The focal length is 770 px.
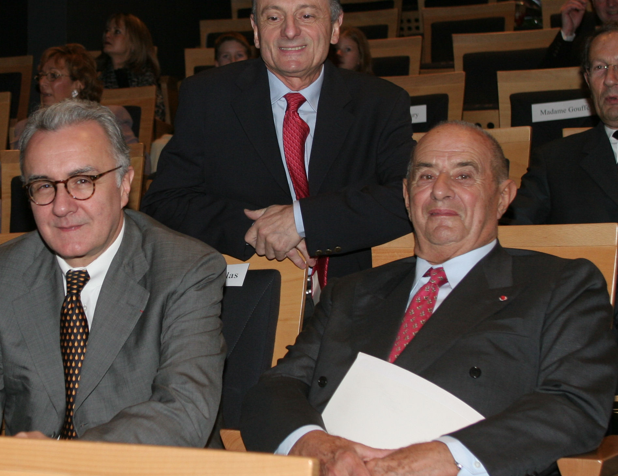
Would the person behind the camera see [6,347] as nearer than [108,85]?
Yes

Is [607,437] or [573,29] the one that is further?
[573,29]

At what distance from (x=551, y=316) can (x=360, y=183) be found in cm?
85

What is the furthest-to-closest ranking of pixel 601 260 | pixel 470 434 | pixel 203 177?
pixel 203 177 > pixel 601 260 > pixel 470 434

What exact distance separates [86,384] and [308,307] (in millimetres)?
783

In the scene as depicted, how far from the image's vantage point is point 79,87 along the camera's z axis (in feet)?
14.3

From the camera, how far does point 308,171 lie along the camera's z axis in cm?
234

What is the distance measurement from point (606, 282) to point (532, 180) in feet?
2.96

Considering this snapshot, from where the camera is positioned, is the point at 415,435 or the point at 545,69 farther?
the point at 545,69

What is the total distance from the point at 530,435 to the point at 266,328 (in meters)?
0.76

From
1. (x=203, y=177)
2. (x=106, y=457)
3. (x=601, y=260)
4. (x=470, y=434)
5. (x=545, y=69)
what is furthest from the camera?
(x=545, y=69)

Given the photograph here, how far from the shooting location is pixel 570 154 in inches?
110

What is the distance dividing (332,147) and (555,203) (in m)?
0.92

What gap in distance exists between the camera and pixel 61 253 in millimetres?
1711

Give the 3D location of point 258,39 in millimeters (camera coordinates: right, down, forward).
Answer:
(-158, -615, 2392)

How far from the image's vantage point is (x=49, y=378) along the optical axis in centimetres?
167

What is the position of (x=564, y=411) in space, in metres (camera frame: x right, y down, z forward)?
(0.50, 0.34, 1.52)

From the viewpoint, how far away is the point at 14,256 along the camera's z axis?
5.90 ft

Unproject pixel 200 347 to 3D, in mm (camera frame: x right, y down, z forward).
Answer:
(-233, 236, 1650)

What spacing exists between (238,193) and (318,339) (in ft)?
2.14

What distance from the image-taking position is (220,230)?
87.2 inches

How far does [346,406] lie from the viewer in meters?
1.66

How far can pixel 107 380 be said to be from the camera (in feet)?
5.47
